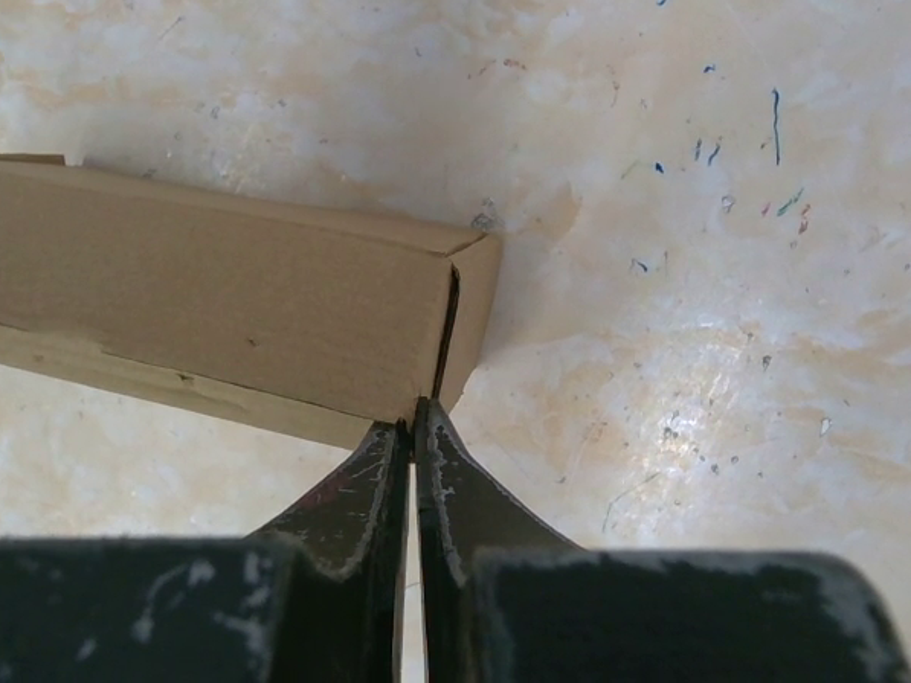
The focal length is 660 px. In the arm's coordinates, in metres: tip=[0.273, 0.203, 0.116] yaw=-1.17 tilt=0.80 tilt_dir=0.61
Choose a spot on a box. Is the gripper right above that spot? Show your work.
Box: at (276, 316)
Where the gripper would land: (467, 361)
Error right in the picture ≈ -0.026 m
Error up in the picture ≈ 0.022 m
Picture right, in the arm's axes = (cos(yaw), sin(yaw)) = (cos(-1.17), sin(-1.17)) = (0.390, -0.921)
Picture up, in the arm's axes = (-sin(yaw), cos(yaw)) = (0.921, 0.390)
Move = error right × picture right + error up × picture up = -0.026 × (0.390, -0.921) + 0.022 × (0.921, 0.390) = (0.010, 0.033) m
Target = tip + move = (0.273, 0.203) + (0.010, 0.033) = (0.283, 0.236) m
Length of the move = √(0.010² + 0.033²) = 0.034 m
Lined up (within 0.02 m)? 0.034 ≥ 0.02, so no
